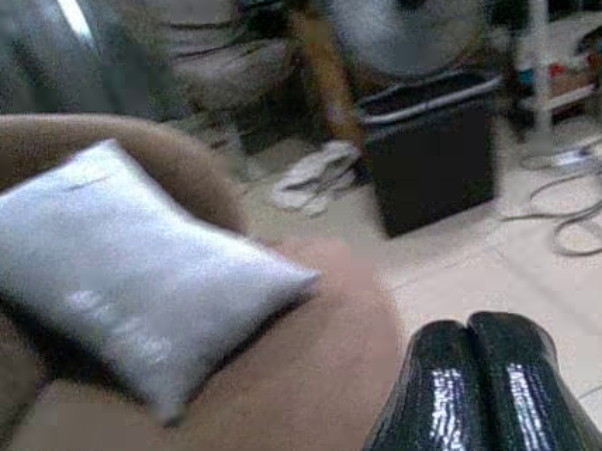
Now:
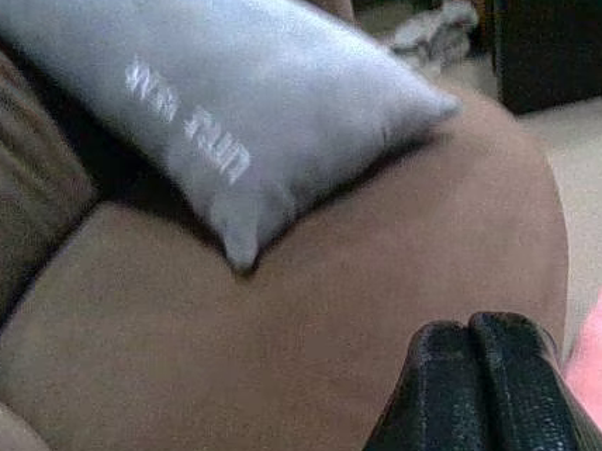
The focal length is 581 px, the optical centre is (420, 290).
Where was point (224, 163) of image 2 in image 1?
[149, 351]
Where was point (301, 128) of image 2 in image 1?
[202, 319]
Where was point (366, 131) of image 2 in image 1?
[250, 310]
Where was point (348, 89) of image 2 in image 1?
[233, 285]
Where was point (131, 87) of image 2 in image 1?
[76, 307]
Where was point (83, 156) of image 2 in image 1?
[35, 349]
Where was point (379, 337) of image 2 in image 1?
out of view
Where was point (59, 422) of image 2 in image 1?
out of view
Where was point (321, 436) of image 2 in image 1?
out of view
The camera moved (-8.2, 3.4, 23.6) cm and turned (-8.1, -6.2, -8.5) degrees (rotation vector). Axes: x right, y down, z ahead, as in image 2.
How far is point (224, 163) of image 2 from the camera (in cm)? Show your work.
In image 1: (149, 351)
Lens distortion: small
Corrected for the turn = (149, 351) rotated by (8.1, 6.2, 8.5) degrees = (222, 234)
Disparity in y = 234 - 163 = 71 px
Pixels from centre = 234 - 290 = -56 px
Depth = (focal length * move down - pixels from centre * move ahead) / disparity = (581 * 3.4 - (-56) * 23.6) / 71 = (1975.4 - (-1321.6)) / 71 = 3297 / 71 = 46.4 cm
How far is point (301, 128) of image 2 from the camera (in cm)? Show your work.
In image 1: (202, 319)
Lens distortion: small
Corrected for the turn = (202, 319) rotated by (8.1, 6.2, 8.5) degrees = (274, 210)
Disparity in y = 210 - 128 = 82 px
Pixels from centre = 210 - 290 = -80 px
Depth = (focal length * move down - pixels from centre * move ahead) / disparity = (581 * 3.4 - (-80) * 23.6) / 82 = (1975.4 - (-1888)) / 82 = 3863.4 / 82 = 47.1 cm
